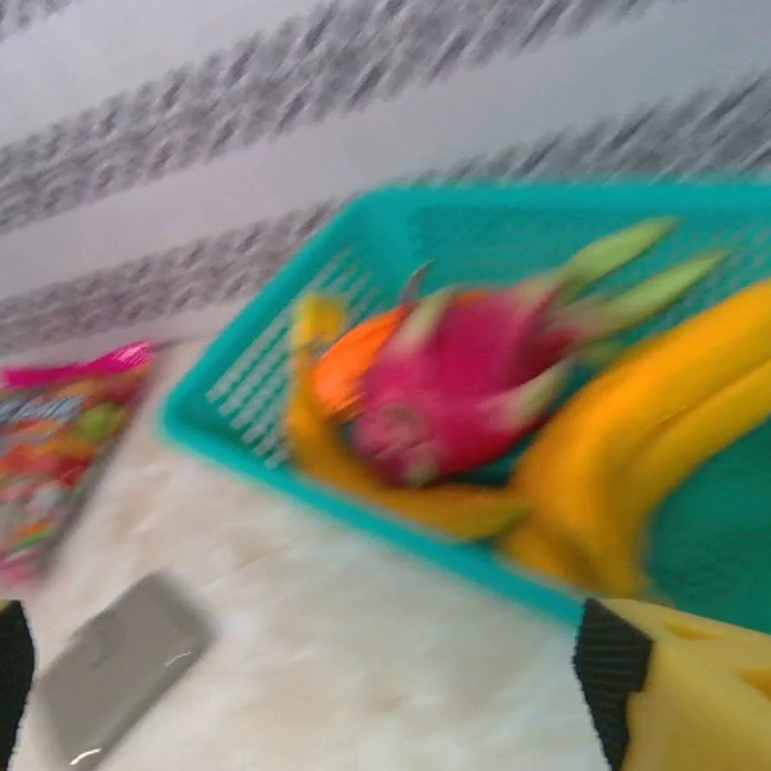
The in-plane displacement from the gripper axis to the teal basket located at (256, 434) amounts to 1 inch left and 6 inches down.
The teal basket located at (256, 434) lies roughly 14 inches from the fingertips.
